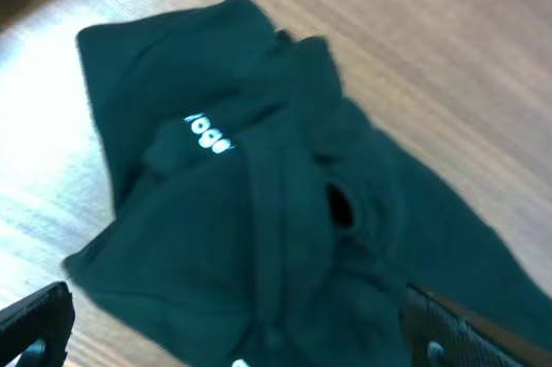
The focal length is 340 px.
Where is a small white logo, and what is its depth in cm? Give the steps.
Position in the image: (200, 126)
Edge pixels: (189, 117), (223, 151)
Apparent span = sqrt((223 - 189)^2 + (151 - 117)^2) = 48 px
Actual span: about 3.1 cm
Depth = focal length * actual span / apparent span = 340 * 3.1 / 48 = 22.0 cm
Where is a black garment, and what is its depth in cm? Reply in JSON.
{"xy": [351, 205], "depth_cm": 22.8}
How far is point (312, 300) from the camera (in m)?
0.22
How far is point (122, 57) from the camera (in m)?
0.21
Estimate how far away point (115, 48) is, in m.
0.21
